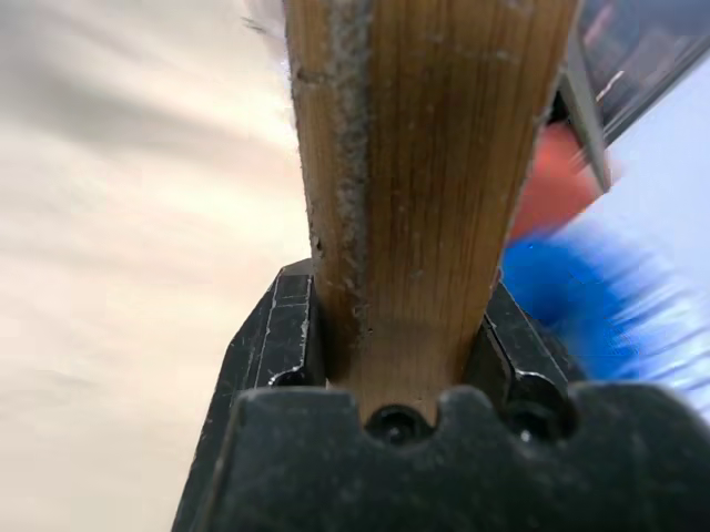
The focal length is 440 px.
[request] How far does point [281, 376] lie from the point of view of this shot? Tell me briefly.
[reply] The picture puts point [281, 376] at a depth of 6.2 cm.
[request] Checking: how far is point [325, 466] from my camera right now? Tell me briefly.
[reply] The scene depth at point [325, 466] is 5.2 cm.
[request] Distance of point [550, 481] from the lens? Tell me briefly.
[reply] The distance from the camera to point [550, 481] is 4.9 cm.
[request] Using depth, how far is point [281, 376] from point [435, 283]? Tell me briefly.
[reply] The distance of point [281, 376] from point [435, 283] is about 2.6 cm.
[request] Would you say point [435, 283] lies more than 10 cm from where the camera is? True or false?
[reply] False
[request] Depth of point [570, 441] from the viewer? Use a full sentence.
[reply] The estimated depth of point [570, 441] from the camera is 5.5 cm.
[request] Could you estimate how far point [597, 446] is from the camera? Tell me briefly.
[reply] Point [597, 446] is at a depth of 5.4 cm.
